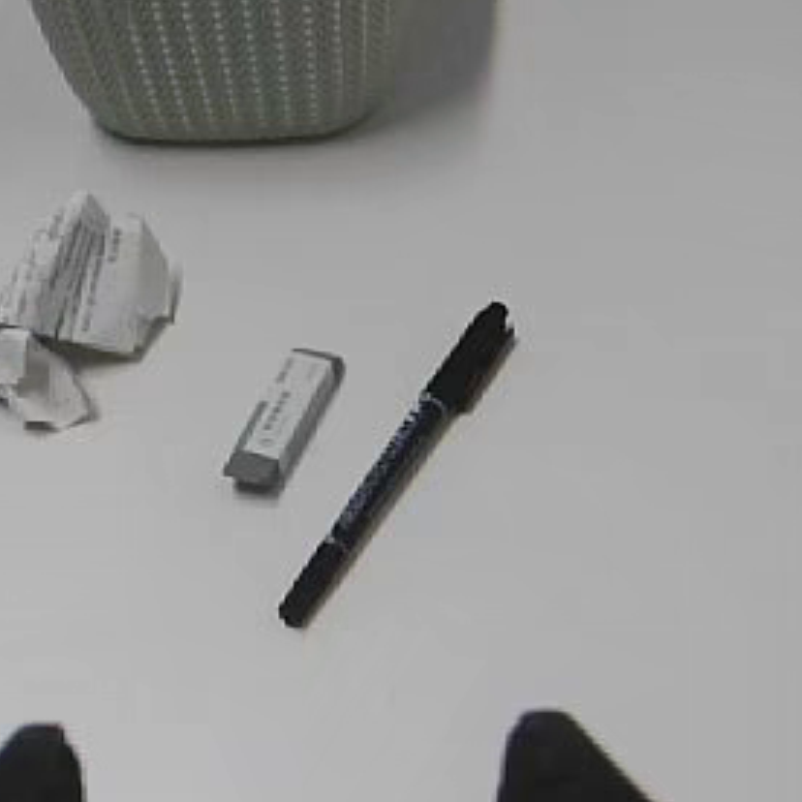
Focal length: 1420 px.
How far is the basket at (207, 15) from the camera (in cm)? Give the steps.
Actual size ≈ 12.9 cm
Edges: (39, 14), (405, 14)
Size in the image = 405 - 39 = 366 px
Distance = focal length × actual size / size in the image = 1420 × 12.9 / 366 = 50.0 cm
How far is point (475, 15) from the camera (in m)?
0.583
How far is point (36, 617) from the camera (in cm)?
41.8
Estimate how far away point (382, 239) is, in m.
0.506
